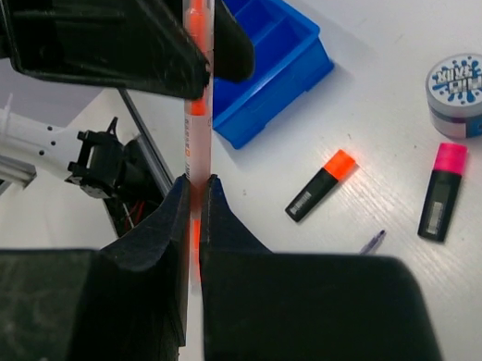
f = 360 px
Q: how long is the pink highlighter located at (451, 159)
Give it in cm. Answer in JSON.
A: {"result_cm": 10.4}
Q: what depth is the grey pen at
Give it in cm. Answer in JSON.
A: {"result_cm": 39.6}
